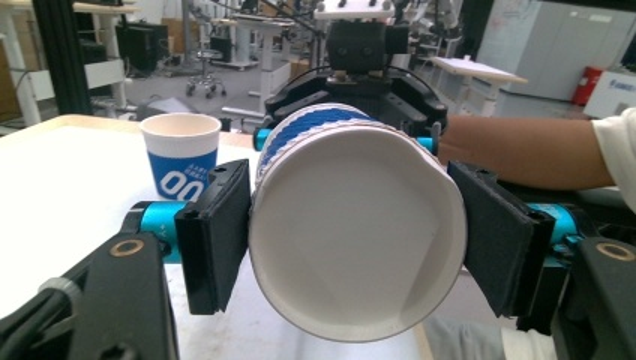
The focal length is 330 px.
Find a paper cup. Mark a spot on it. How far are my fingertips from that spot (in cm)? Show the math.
Where the fingertips would meet: at (345, 201), depth ≈ 11.4 cm
Paper cup: at (359, 221), depth ≈ 9.1 cm
Ahead = object depth − fingertip depth = 9.1 − 11.4 = -2.3 cm
Right of the fingertips ≈ 0.2 cm
Down from the fingertips ≈ 0.4 cm
Total distance = √(ahead² + right² + down²) = √((-2.3)² + 0.2² + 0.4²) = 2.3 cm
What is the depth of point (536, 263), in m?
0.070
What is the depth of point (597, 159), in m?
0.343
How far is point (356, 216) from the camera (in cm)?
9.1
